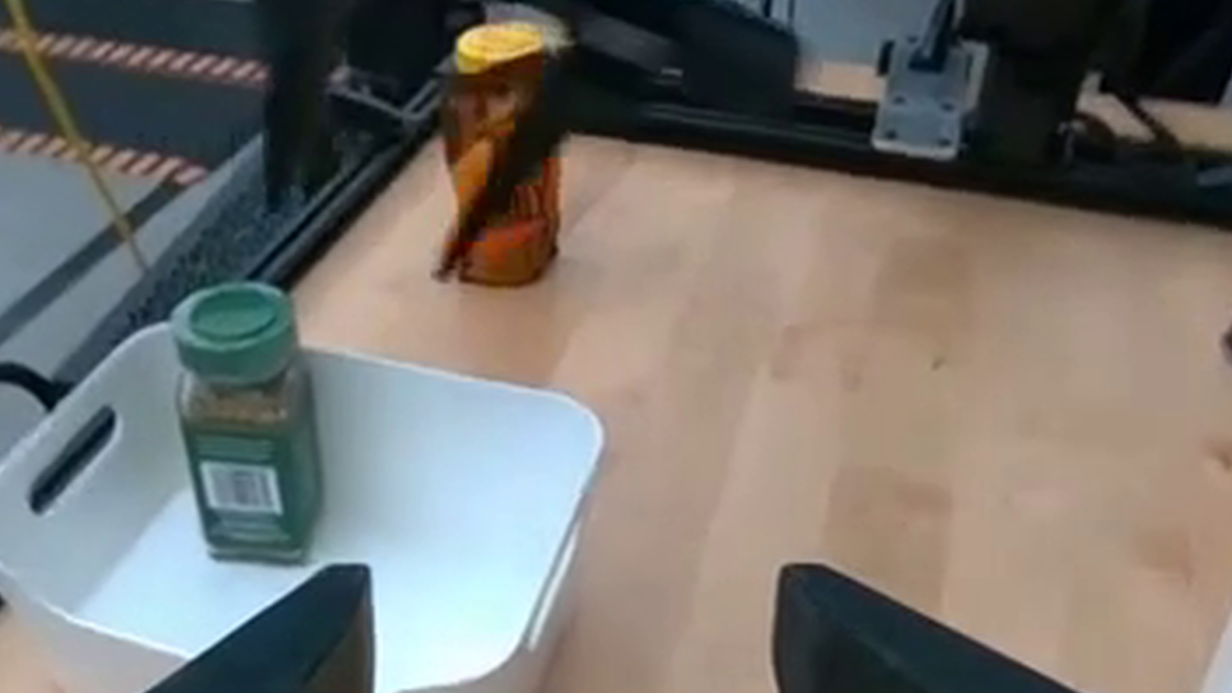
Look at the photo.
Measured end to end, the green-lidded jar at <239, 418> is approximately 114 millimetres.
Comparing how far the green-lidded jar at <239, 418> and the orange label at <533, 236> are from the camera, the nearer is the green-lidded jar.
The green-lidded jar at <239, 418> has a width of 48 millimetres.
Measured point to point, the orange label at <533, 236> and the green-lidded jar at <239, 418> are 253 millimetres apart.
